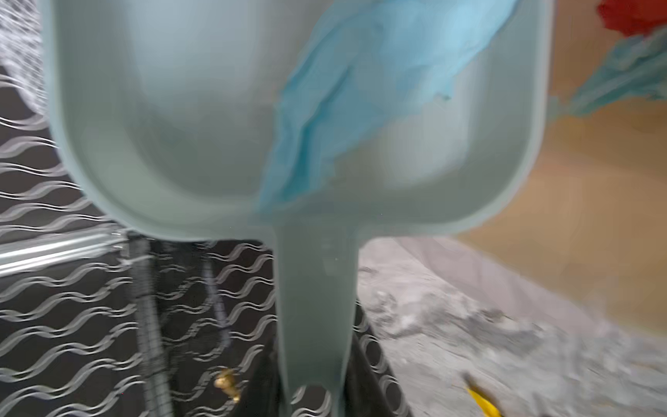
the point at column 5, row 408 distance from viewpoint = 13.3 in
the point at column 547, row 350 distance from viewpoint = 12.5 in
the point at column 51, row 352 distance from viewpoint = 15.1 in
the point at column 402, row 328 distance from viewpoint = 19.5 in
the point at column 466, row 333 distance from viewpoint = 15.4 in
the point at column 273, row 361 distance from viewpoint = 2.8 in
